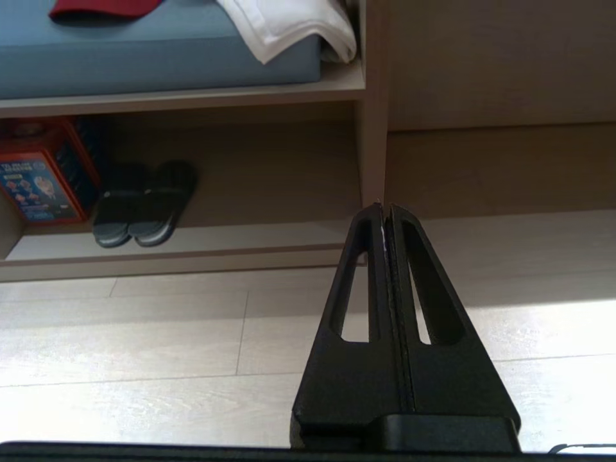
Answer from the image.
> Please report the distance between the lens and the slipper near (171,188). I need it in cm. Spell it out.
Ninety-nine centimetres
> Would you mind estimating how wide the slipper near (171,188) is in cm? Spell it out.
Ten centimetres
> Looking at this photo, what's the depth of the blue cushion in cm? Spell it out.
Sixty-two centimetres
